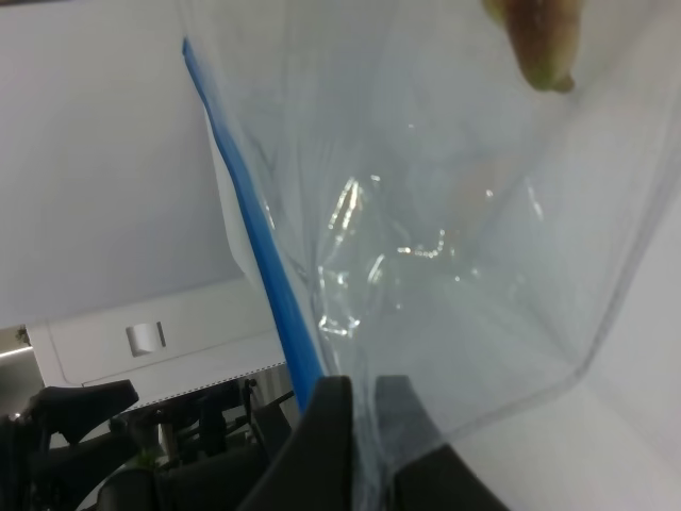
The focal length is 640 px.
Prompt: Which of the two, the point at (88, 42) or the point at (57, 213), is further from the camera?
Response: The point at (57, 213)

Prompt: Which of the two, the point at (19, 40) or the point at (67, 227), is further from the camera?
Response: The point at (67, 227)

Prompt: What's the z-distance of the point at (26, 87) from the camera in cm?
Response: Approximately 68.0 cm

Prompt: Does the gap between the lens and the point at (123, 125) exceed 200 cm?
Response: Nope

